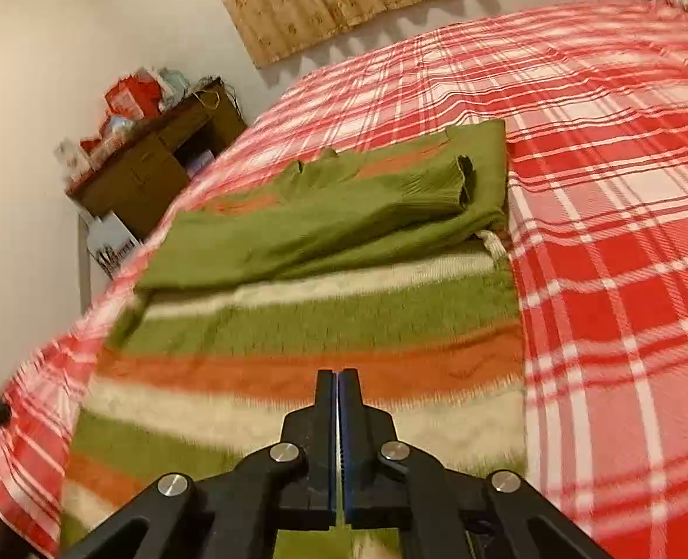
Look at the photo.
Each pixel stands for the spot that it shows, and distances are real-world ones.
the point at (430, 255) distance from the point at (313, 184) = 20.3 cm.
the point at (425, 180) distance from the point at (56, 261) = 204.9 cm.
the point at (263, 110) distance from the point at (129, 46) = 126.8 cm.
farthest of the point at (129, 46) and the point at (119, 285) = The point at (129, 46).
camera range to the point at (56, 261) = 149.8 cm.
